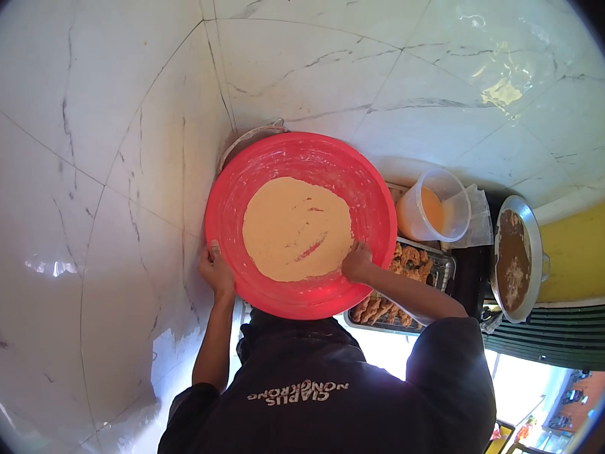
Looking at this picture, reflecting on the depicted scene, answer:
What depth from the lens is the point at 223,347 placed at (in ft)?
1.315

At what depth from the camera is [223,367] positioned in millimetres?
380

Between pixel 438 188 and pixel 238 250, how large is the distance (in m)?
0.636

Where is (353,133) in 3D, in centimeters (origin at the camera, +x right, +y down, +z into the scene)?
(12.7, -22.6, 52.6)

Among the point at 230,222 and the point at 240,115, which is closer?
the point at 240,115

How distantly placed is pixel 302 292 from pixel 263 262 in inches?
5.34

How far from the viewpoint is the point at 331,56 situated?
0.312 meters

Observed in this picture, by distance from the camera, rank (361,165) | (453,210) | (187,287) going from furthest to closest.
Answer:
(453,210) > (361,165) > (187,287)

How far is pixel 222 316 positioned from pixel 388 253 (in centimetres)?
39.3

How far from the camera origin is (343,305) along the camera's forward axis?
49.8cm

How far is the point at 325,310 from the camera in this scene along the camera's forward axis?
0.494 metres

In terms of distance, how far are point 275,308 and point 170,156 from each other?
0.365 m

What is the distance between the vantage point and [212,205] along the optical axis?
49.7 centimetres

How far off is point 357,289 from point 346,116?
0.406 meters

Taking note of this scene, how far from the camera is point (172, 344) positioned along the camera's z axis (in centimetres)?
37.2

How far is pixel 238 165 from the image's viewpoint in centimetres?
52.7

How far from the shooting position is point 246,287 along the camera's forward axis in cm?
49.2

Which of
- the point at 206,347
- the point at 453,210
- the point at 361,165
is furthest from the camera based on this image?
the point at 453,210

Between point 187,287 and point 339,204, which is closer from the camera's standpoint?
point 187,287

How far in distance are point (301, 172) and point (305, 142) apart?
11.8cm

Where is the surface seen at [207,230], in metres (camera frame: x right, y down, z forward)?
(-0.209, 0.007, 0.485)

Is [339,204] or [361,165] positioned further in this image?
[339,204]

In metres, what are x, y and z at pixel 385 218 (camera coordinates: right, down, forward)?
(0.207, -0.020, 0.557)
